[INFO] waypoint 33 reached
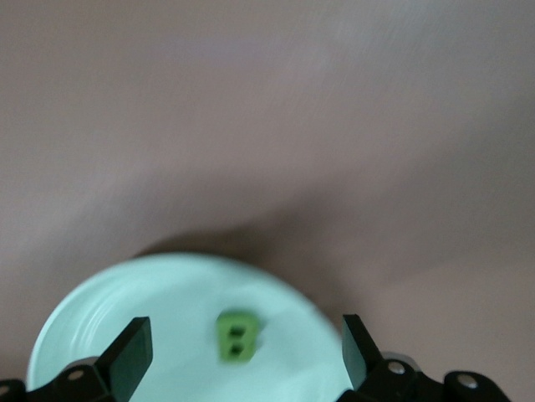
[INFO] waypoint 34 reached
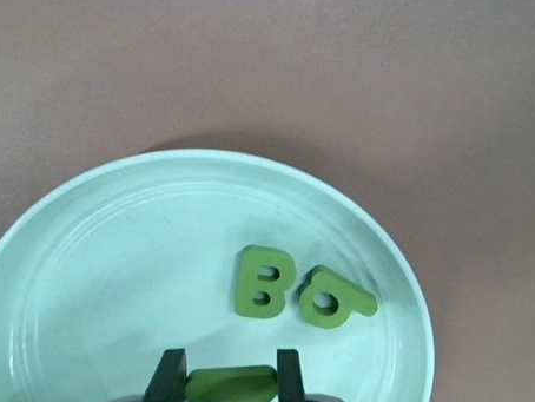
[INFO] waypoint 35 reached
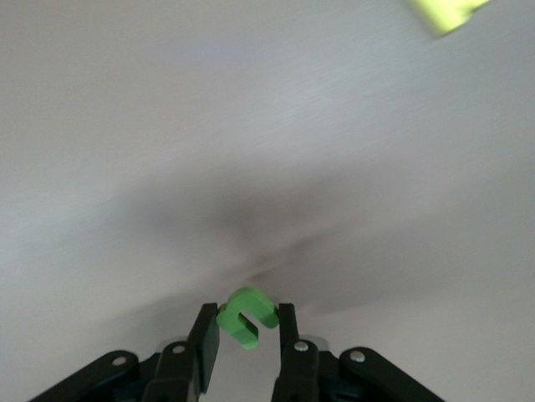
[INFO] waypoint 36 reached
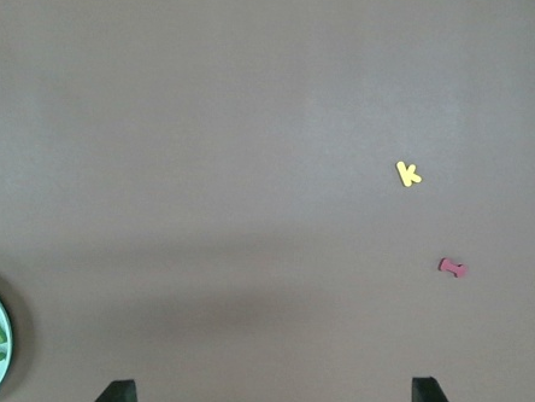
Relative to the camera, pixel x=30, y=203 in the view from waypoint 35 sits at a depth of seventeen centimetres.
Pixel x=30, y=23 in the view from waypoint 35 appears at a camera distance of sixteen centimetres.
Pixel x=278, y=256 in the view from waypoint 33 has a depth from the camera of twenty centimetres.
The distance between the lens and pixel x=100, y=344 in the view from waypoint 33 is twenty-one centimetres.
